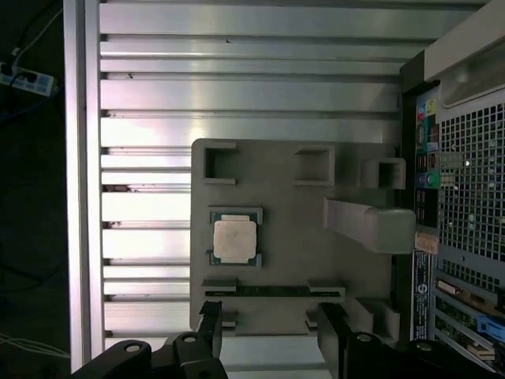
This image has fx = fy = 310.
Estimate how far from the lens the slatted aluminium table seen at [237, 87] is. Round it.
Roughly 33cm

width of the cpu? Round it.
Roughly 4cm

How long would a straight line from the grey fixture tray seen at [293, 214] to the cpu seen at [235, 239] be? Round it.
Roughly 7cm

